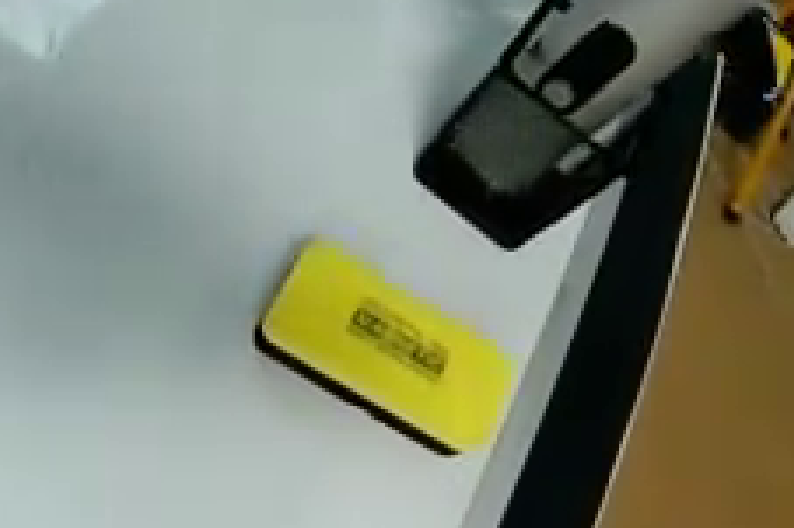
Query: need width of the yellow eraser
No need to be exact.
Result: 53 mm.
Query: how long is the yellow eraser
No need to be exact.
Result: 111 mm.
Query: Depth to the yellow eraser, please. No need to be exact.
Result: 308 mm.
